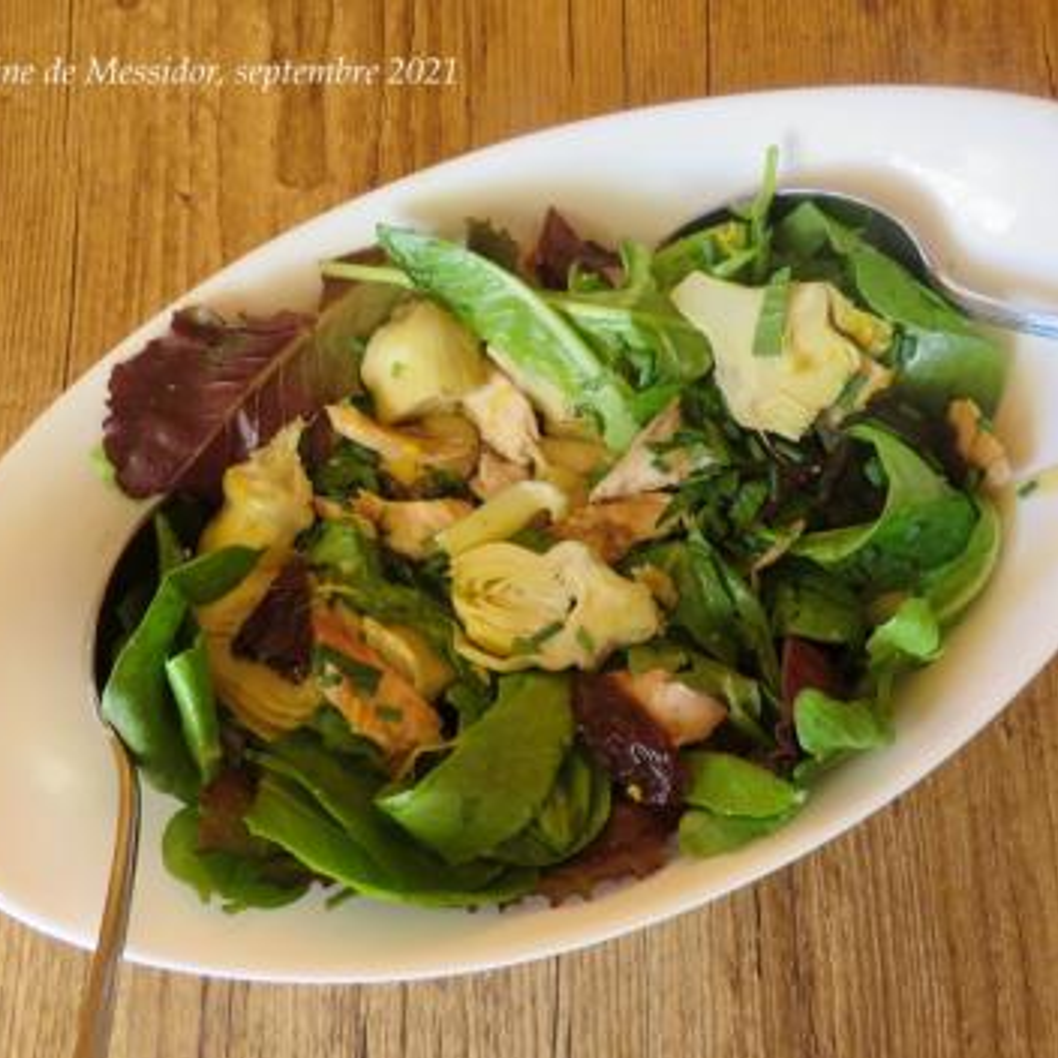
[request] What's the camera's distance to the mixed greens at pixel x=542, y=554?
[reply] 55.4 centimetres
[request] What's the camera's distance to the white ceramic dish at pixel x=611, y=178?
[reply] 57.4 centimetres
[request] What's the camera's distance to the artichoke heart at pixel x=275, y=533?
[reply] 55.5 centimetres
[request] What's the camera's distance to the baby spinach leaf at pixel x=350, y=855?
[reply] 51.6 centimetres
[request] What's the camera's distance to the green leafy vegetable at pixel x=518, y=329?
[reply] 55.9 centimetres
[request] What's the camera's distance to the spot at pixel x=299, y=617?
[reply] 54.7 centimetres
